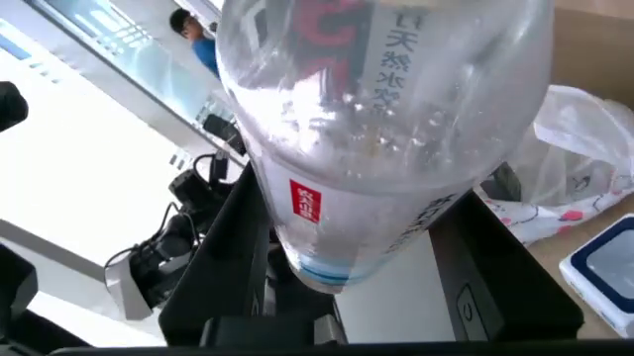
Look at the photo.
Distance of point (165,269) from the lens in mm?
628
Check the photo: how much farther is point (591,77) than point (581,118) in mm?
155
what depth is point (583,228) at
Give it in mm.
470
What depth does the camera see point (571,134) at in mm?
466
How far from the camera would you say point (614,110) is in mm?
461
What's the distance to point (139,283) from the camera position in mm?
630
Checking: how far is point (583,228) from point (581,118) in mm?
163
